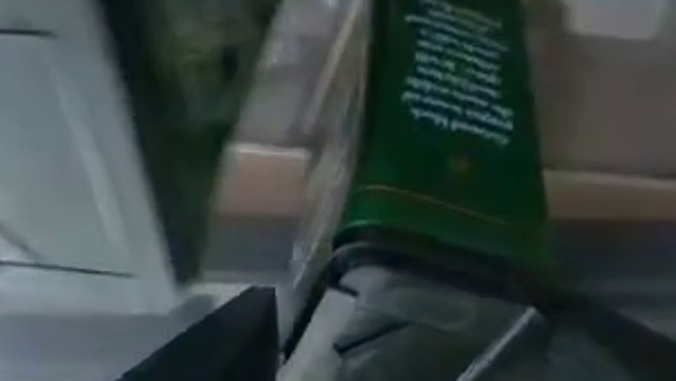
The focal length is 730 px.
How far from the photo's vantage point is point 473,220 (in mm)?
95

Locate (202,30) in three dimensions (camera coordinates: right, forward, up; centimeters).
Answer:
(-1.8, 9.5, 2.1)

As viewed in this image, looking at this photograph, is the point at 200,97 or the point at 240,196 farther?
the point at 240,196

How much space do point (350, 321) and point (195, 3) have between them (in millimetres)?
44

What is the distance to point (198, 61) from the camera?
0.094m

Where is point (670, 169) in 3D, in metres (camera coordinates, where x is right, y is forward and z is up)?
(0.083, 0.182, 0.005)

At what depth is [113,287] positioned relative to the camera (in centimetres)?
9.6

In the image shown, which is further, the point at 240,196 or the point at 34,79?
the point at 240,196

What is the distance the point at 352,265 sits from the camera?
0.087 metres

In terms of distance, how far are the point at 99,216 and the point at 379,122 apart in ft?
0.131

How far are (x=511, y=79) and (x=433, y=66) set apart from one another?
1.4 cm

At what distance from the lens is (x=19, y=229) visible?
3.53 inches

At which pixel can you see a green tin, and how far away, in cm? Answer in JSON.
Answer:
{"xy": [439, 108], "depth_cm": 10.8}

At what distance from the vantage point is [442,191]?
9.6 cm

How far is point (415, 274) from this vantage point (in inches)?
3.42

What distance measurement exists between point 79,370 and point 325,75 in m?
0.083

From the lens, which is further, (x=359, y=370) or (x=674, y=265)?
(x=674, y=265)

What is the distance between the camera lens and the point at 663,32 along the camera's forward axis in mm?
156
